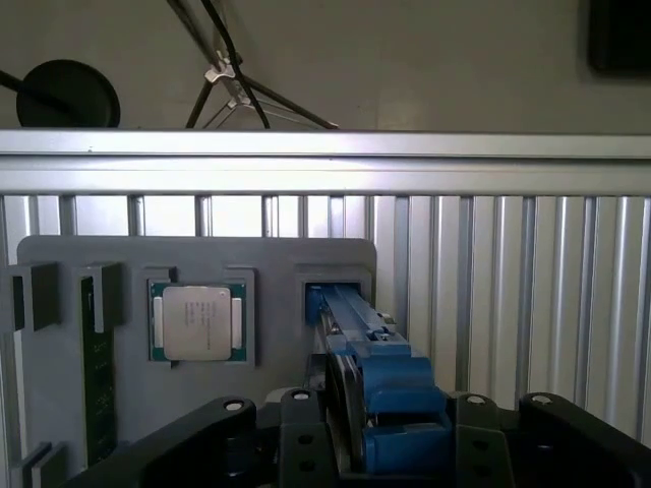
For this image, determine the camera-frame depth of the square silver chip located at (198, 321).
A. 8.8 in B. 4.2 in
A
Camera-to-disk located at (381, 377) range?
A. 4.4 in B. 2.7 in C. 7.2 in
A
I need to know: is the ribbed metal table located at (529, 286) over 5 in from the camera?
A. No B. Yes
B
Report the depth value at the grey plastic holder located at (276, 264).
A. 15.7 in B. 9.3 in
B
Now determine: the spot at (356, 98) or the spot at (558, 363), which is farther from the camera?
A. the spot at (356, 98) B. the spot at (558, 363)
A
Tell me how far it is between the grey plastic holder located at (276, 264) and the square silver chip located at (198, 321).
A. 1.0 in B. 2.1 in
B
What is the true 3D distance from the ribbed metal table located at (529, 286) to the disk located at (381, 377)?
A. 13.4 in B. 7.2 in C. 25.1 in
B
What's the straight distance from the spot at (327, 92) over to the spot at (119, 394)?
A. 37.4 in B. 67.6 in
A
